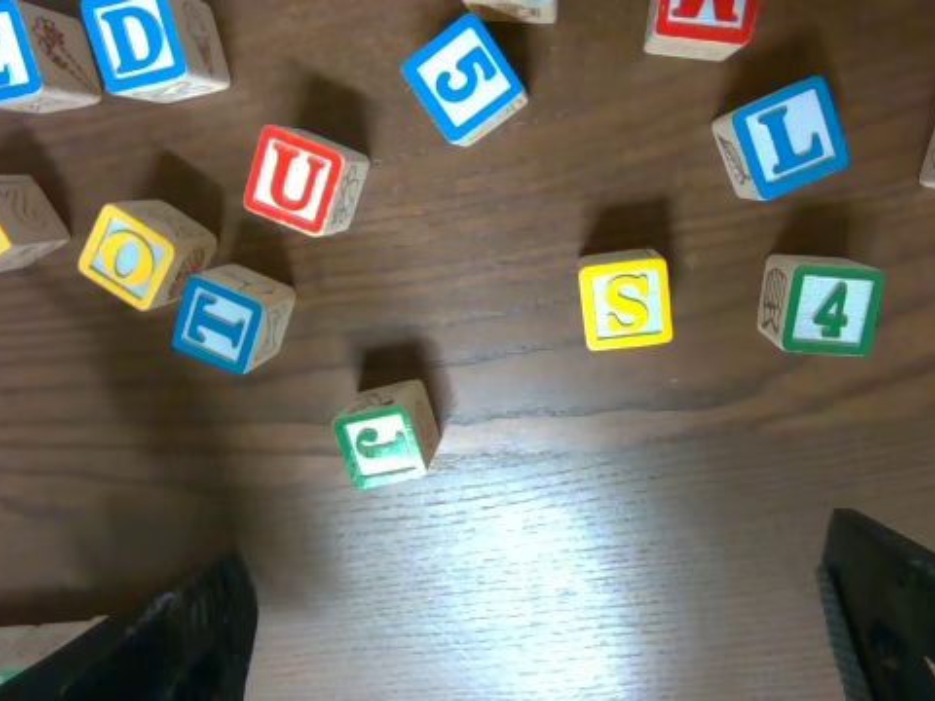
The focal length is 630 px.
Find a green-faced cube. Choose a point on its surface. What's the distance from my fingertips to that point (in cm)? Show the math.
Where the fingertips would meet: pixel (514, 579), depth ≈ 9.5 cm
Green-faced cube: pixel (822, 291), depth ≈ 21.2 cm
Forward = object depth − fingertip depth = 21.2 − 9.5 = 11.7 cm
Right of the fingertips ≈ 10.4 cm
Down from the fingertips ≈ -5.4 cm
Total distance = √(forward² + right² + down²) = √(11.7² + 10.4² + (-5.4)²) = 16.6 cm
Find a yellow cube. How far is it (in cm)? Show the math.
Position in the image: (624, 279)
Opposite edges: (620, 251), (631, 346)
Size in pixels = √((631 − 620)² + (346 − 251)²) = 96 px
Actual size ≈ 3.3 cm
Depth = focal length × actual size ÷ size in pixels = 630 × 3.3 ÷ 96 = 21.7 cm
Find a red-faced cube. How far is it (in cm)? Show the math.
Position in the image: (308, 176)
Opposite edges: (253, 167), (358, 199)
Size in pixels = √((358 − 253)² + (199 − 167)²) = 110 px
Actual size ≈ 3.7 cm
Depth = focal length × actual size ÷ size in pixels = 630 × 3.7 ÷ 110 = 21.2 cm
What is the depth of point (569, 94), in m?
0.231
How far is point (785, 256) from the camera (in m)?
0.232
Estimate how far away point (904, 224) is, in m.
0.233
